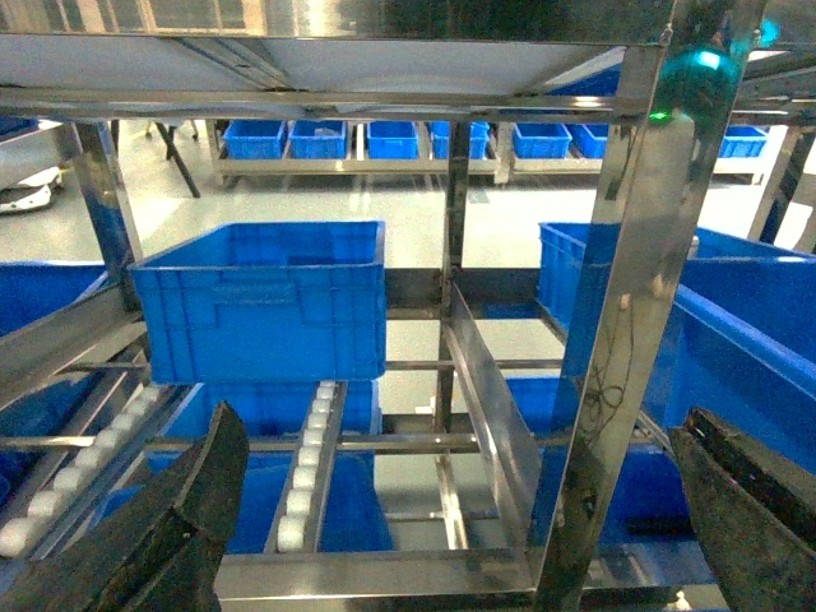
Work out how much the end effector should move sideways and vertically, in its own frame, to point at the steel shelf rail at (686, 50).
Right by 10.0 cm / up by 5.8 cm
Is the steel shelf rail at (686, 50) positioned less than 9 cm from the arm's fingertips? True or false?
False
